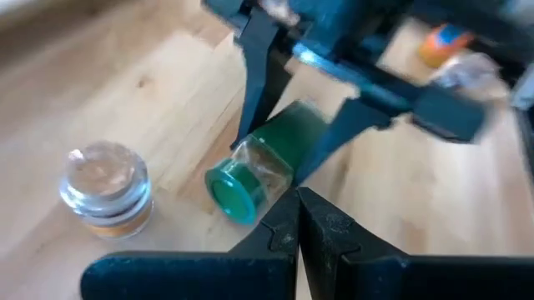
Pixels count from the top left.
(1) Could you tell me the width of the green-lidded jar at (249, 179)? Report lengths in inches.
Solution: around 1.6 in
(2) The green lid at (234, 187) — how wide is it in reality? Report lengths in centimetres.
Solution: around 3.9 cm
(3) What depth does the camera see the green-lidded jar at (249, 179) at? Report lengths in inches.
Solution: around 6.4 in
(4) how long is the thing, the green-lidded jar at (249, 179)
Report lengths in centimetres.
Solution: around 10.1 cm
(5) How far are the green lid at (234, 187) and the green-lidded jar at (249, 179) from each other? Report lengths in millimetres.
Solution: around 10 mm
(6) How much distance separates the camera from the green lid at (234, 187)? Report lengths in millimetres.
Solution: around 161 mm
